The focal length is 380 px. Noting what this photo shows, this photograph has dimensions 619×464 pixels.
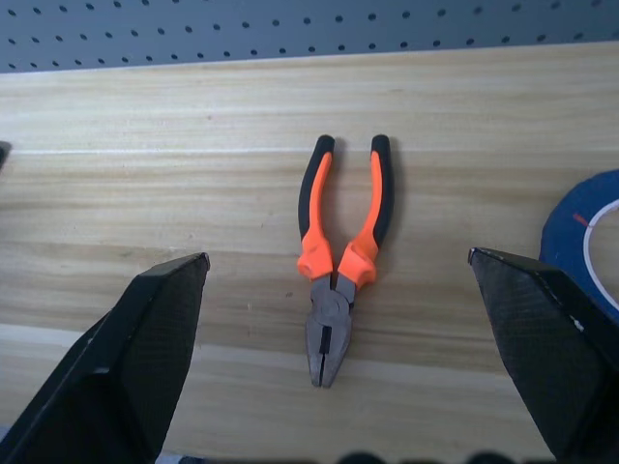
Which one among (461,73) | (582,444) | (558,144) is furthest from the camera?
(461,73)

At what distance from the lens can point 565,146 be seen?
231 millimetres

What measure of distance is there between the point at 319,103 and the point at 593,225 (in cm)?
18.2

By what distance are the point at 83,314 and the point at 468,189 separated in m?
0.240

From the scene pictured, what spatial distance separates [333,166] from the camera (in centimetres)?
24.7

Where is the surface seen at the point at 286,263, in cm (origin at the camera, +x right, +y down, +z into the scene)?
(-1.0, 1.8, 22.0)

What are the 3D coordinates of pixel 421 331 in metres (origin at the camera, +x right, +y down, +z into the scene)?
(0.059, 0.051, 0.194)

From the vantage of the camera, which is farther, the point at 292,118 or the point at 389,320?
the point at 292,118

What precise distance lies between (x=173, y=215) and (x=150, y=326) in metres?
0.187

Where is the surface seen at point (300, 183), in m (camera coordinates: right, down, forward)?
(-0.003, -0.031, 0.244)

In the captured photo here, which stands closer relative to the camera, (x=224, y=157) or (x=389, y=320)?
(x=389, y=320)

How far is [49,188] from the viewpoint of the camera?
27.2cm

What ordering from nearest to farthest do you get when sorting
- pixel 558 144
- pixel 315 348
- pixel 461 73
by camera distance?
pixel 315 348 → pixel 558 144 → pixel 461 73

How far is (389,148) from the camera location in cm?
23.3

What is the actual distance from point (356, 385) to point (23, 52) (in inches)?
15.18

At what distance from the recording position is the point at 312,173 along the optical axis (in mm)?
228

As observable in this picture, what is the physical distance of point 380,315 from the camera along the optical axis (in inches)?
7.84

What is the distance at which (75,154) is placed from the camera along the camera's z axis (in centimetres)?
28.6

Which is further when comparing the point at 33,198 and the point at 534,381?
the point at 33,198

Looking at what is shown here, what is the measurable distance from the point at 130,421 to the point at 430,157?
0.727ft

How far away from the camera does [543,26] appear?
0.862 feet

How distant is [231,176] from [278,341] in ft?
0.373

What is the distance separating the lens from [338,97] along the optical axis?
0.275 m
